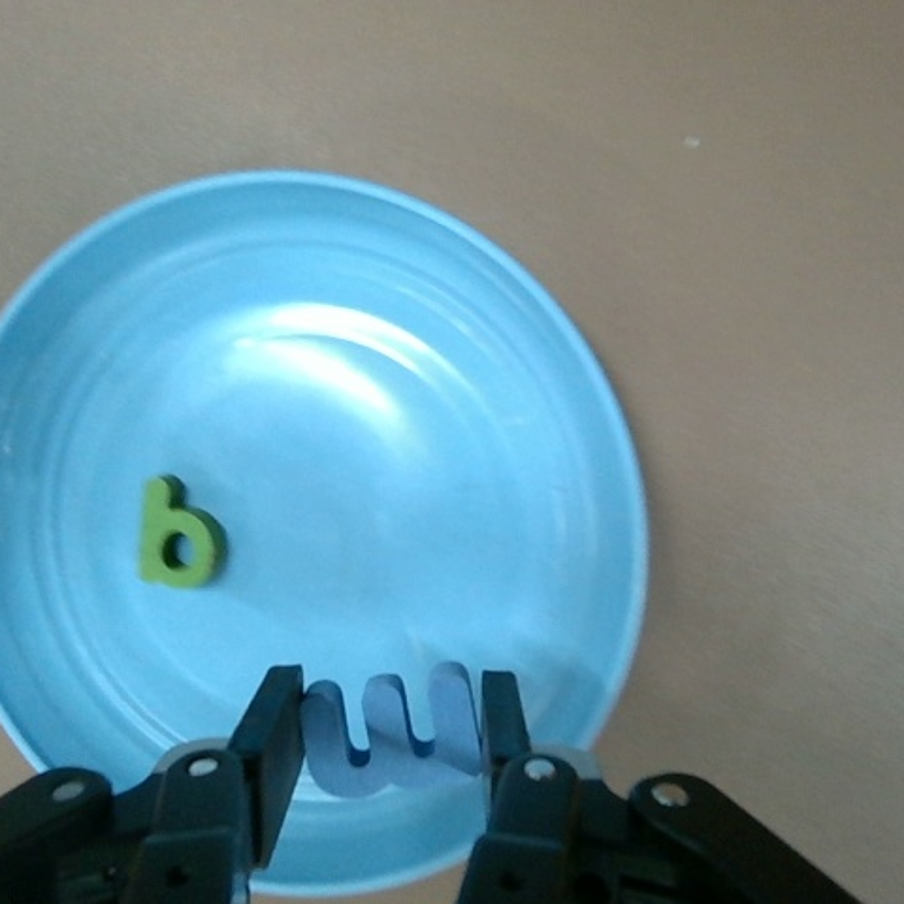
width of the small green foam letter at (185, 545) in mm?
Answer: 24
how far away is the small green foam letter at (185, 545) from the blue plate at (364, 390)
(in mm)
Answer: 73
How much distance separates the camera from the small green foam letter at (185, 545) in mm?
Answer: 222
